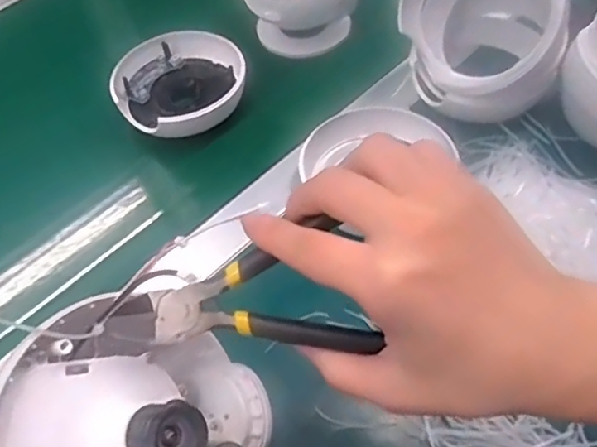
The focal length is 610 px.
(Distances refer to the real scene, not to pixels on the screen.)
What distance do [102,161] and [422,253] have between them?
0.889 meters

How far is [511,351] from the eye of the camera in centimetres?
20.9

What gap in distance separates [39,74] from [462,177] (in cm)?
86.0

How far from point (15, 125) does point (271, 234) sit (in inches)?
34.90

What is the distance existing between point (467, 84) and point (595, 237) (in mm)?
157

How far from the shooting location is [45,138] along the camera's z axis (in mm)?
999

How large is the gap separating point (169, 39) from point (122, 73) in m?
0.058

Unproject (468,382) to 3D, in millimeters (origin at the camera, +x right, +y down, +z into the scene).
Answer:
(57, 53, 211)

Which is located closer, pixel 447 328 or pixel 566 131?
pixel 447 328

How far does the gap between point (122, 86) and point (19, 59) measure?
0.481 meters

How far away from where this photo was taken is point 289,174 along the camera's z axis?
1.571ft

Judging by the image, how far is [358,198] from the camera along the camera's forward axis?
0.731 feet

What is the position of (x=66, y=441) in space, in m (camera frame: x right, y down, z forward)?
(-0.095, 0.089, 0.246)

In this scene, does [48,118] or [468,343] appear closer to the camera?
[468,343]

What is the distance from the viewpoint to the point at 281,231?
241mm

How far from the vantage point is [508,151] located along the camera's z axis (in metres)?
0.493

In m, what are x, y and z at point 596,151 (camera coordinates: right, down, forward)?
(0.231, -0.056, 0.487)

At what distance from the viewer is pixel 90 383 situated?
0.844 feet

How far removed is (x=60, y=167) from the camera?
1.019 metres

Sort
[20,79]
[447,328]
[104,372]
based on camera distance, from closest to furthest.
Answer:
[447,328] < [104,372] < [20,79]

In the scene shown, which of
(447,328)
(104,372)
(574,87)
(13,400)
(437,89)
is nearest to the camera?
(447,328)

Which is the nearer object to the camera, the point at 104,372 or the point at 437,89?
the point at 104,372

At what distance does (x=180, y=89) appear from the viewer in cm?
54.7
